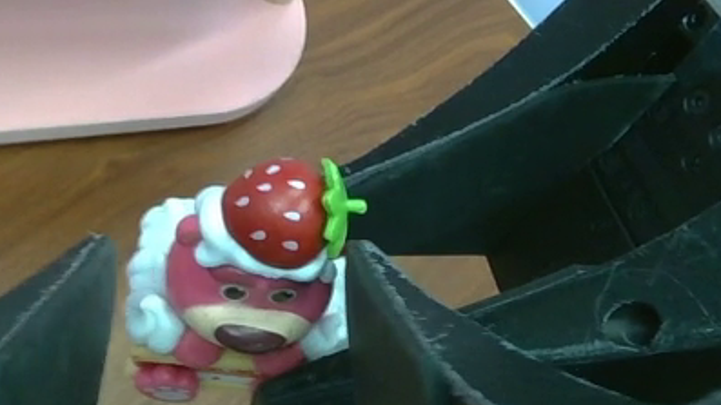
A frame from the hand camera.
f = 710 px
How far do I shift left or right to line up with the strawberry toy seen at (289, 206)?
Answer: 1.2 cm right
